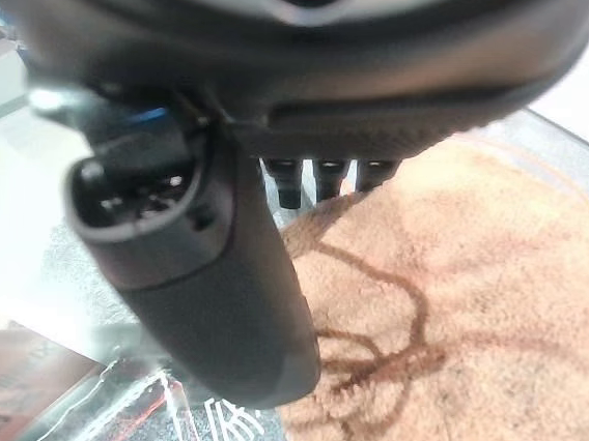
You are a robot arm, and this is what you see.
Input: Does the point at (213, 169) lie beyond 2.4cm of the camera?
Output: yes
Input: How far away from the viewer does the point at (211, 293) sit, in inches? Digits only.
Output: 2.3
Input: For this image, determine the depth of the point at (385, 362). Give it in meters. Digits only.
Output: 0.119
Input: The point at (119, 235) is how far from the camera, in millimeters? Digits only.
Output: 50
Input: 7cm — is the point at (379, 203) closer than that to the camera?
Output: no
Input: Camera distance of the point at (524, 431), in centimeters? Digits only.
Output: 10.3
